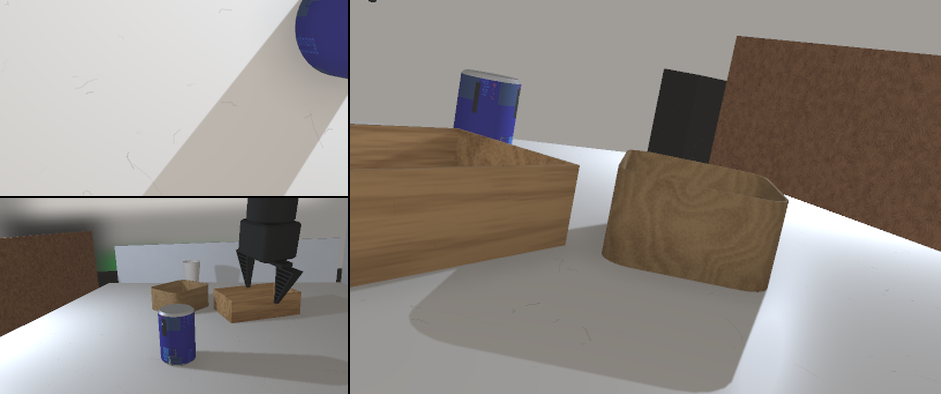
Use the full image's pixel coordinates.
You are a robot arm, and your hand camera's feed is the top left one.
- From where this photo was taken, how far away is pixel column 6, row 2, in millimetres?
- I'd estimate 290 mm.
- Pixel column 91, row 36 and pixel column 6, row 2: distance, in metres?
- Straight line: 0.056 m.
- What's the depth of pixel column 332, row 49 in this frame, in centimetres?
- It's roughly 27.7 cm from the lens.
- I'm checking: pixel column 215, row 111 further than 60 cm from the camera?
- no
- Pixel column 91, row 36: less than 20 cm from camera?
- no
